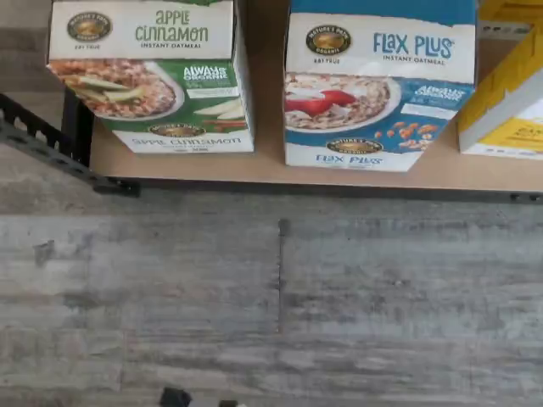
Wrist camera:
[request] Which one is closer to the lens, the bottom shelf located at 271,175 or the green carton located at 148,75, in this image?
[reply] green carton
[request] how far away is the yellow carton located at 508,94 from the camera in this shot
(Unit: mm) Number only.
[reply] 413
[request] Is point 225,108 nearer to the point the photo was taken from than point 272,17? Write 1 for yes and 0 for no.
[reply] 1
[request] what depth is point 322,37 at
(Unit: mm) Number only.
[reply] 335
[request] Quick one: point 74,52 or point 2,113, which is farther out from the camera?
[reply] point 2,113
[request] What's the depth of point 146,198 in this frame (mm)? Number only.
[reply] 614
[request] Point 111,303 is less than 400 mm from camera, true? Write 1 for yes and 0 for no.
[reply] 0
